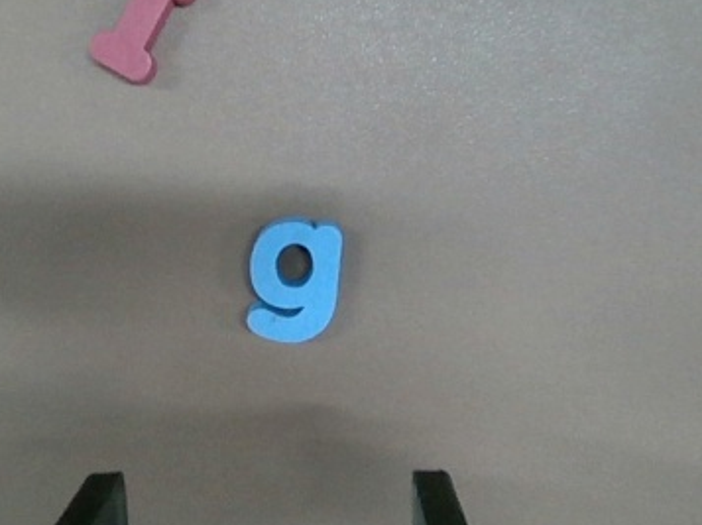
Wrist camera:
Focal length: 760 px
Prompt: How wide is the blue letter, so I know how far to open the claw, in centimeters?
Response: 2.3 centimeters

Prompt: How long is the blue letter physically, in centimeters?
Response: 3.2 centimeters

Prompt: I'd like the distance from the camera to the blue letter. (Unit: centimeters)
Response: 20.3 centimeters

